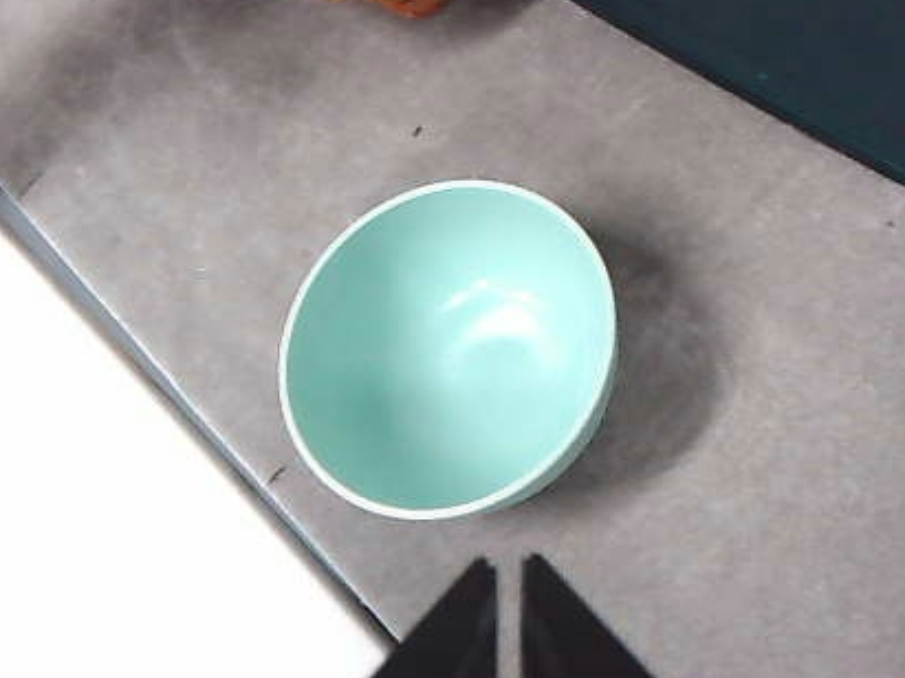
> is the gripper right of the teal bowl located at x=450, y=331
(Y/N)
Y
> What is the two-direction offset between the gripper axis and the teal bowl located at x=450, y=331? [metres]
left by 0.022, down by 0.061
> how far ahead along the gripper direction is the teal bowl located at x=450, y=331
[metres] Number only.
0.261
